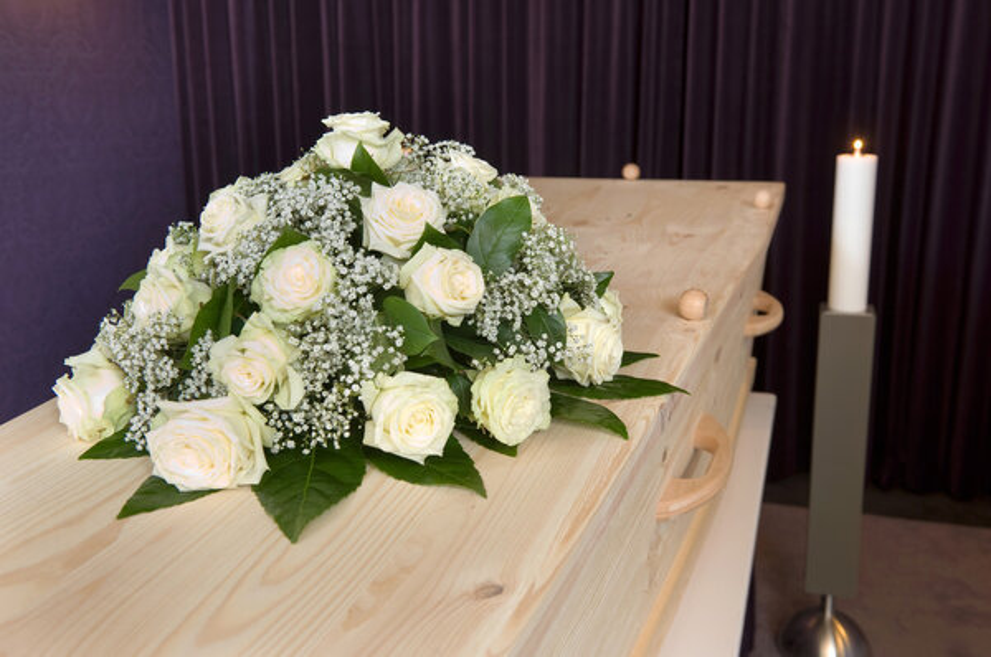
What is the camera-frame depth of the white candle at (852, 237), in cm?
165.0
